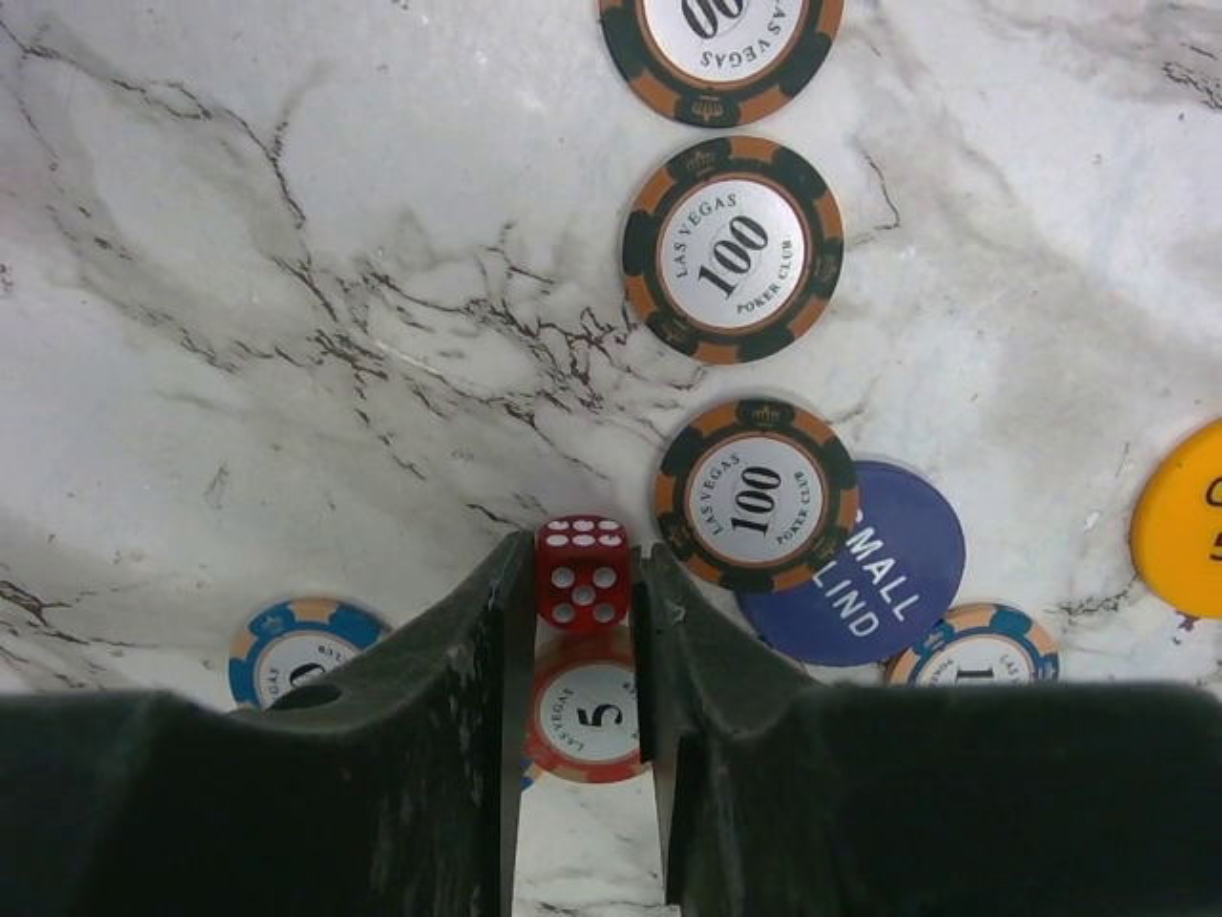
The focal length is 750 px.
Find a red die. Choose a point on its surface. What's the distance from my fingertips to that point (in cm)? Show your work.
Where the fingertips would meet: pixel (587, 562), depth ≈ 14.9 cm
Red die: pixel (583, 591), depth ≈ 14.7 cm
Ahead = object depth - fingertip depth = 14.7 - 14.9 = -0.2 cm
Right of the fingertips ≈ -0.1 cm
Down from the fingertips ≈ 0.5 cm
Total distance = √(ahead² + right² + down²) = √((-0.2)² + (-0.1)² + 0.5²) = 0.5 cm
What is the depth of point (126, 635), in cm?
16.1
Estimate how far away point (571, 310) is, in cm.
14.0
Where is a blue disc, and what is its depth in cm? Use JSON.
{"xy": [294, 640], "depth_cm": 16.1}
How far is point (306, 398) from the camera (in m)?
0.144
